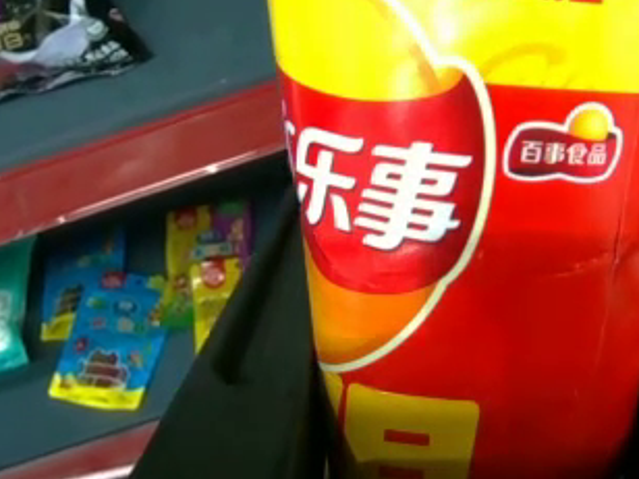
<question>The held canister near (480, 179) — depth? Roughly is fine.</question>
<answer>6 cm from the camera.</answer>
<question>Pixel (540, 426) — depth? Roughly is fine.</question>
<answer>7 cm from the camera.</answer>
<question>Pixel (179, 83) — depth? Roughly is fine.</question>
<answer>39 cm from the camera.</answer>
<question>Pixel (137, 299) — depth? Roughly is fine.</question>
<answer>82 cm from the camera.</answer>
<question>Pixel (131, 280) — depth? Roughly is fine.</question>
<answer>84 cm from the camera.</answer>
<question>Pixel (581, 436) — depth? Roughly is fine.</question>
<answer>7 cm from the camera.</answer>
